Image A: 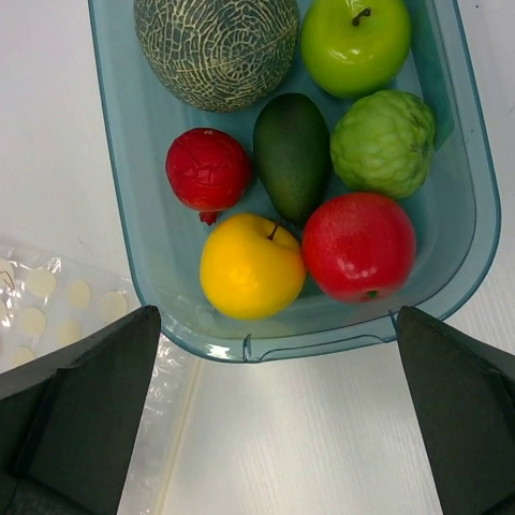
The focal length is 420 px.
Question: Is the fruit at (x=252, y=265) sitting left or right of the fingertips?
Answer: Left, that's it.

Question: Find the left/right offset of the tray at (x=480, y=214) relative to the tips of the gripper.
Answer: Probably 12.4 cm to the right.

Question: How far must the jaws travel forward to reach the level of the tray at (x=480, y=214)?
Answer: 10.6 cm along the approach axis.

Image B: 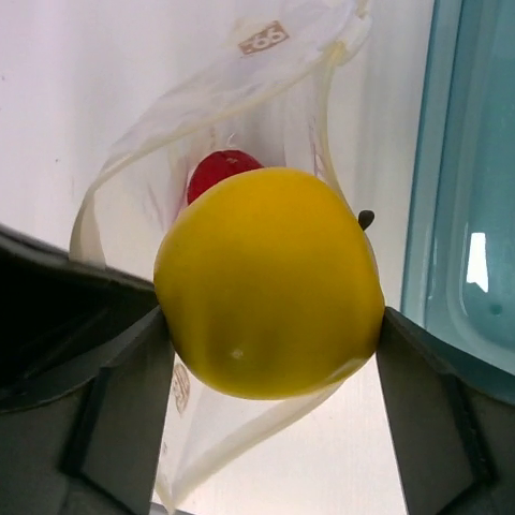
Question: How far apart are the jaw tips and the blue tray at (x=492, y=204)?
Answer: Approximately 20.9 cm.

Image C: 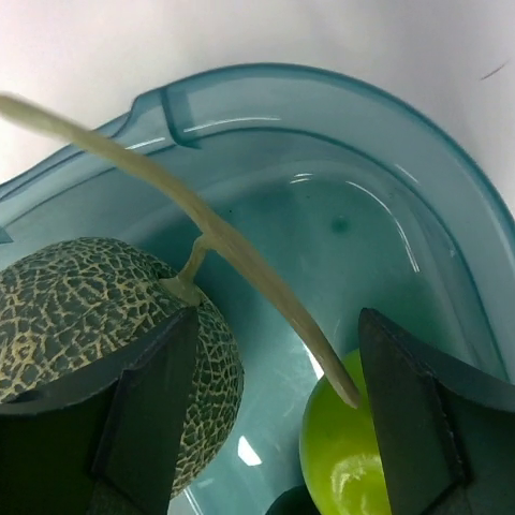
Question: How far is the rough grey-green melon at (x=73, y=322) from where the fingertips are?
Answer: The rough grey-green melon at (x=73, y=322) is 6.7 cm away.

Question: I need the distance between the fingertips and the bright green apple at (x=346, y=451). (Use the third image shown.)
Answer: About 5.7 cm.

